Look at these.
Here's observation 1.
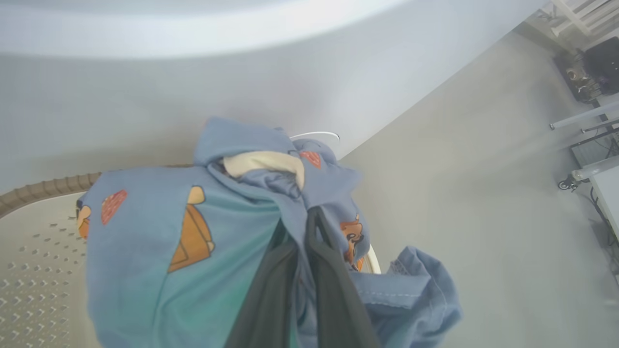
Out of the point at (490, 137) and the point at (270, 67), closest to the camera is the point at (270, 67).
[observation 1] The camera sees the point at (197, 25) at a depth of 4 in.
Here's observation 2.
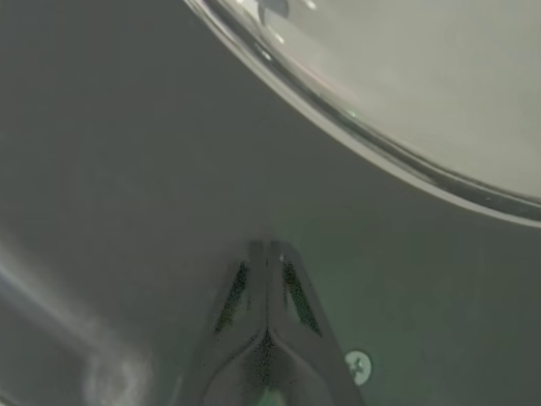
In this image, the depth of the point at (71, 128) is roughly 4 in.
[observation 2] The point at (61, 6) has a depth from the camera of 4 in.
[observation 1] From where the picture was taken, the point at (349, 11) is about 5 in away.
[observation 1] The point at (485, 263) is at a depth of 20 in.
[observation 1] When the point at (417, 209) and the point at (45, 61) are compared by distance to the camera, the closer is the point at (45, 61).
